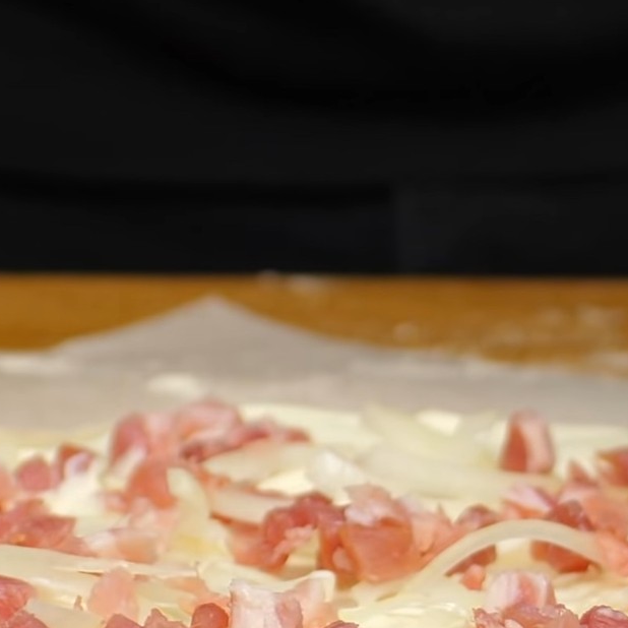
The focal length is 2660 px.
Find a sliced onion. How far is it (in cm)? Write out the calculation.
Pixel: (512, 536)
Endpoints: (413, 575), (593, 536)
Apparent size = √((593 - 413)² + (575 - 536)²) = 184 px
Physical size ≈ 3.3 cm
Distance = focal length × physical size / apparent size = 2660 × 3.3 / 184 = 47.7 cm
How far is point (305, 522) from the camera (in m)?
0.49
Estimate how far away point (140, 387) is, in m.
0.64
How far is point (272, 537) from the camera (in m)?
0.49
